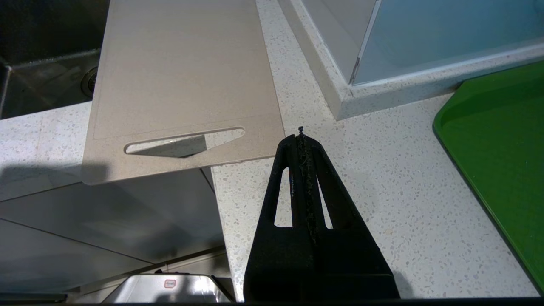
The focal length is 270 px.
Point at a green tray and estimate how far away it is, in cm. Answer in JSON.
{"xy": [488, 126], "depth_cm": 34.8}
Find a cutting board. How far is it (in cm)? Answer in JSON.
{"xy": [185, 83], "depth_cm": 40.8}
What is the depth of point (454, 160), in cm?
31.6
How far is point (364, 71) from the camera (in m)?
0.315
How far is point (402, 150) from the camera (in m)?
0.333
